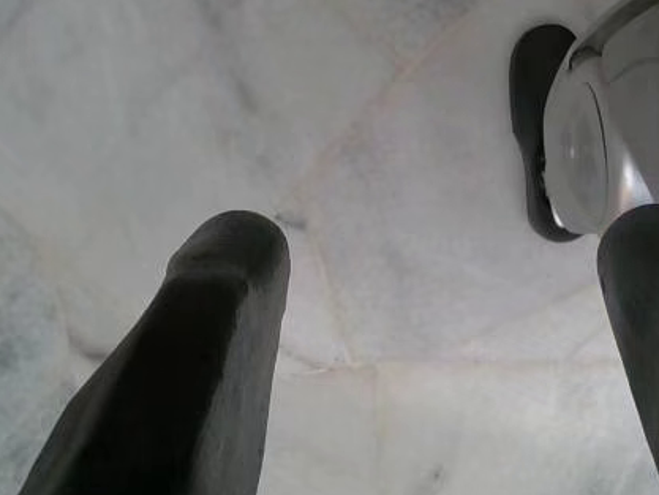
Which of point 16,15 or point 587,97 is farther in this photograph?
point 16,15

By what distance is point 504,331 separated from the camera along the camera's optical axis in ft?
1.964

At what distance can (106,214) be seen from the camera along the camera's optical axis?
2.094 ft

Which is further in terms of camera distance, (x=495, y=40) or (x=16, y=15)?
(x=16, y=15)

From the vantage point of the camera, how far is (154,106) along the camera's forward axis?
23.83 inches

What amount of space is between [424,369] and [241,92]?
312 millimetres

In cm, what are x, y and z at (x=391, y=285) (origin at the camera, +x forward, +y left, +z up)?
(60.6, -5.9, -3.5)

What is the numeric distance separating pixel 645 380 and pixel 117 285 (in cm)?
62.1

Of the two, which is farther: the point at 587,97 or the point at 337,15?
the point at 337,15

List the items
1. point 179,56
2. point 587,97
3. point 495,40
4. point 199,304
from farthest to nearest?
point 179,56 > point 495,40 > point 587,97 > point 199,304

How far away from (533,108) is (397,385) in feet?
0.954

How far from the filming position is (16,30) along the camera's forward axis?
0.608 metres

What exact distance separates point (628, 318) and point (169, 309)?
6.3cm

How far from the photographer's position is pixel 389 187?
58.6 cm

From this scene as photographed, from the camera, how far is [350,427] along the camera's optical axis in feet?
2.110

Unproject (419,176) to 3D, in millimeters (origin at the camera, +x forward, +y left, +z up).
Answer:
(579, -83, 65)

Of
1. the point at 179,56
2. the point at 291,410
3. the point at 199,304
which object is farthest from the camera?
the point at 291,410

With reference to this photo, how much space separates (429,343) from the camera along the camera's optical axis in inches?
24.13

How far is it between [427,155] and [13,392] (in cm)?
48.3

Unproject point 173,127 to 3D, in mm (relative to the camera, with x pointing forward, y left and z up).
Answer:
(607, 144, 112)

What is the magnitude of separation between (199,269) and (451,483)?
61.9 centimetres

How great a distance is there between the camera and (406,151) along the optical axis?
1.888 ft

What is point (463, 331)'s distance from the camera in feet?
1.985
